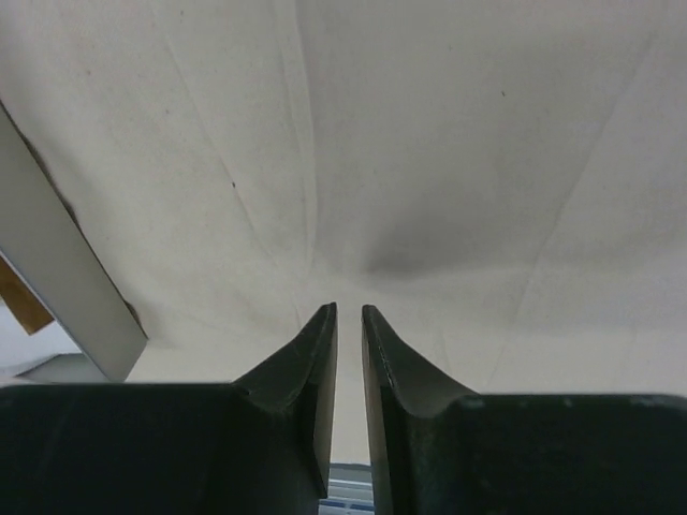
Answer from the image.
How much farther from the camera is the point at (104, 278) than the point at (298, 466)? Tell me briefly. Close to 11.9 centimetres.
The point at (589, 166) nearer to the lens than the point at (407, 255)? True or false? true
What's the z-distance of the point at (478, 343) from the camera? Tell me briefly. Around 17.8 centimetres.
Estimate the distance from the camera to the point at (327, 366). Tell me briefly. 10.9 centimetres from the camera.
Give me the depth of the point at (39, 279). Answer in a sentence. It's about 14.8 centimetres away.
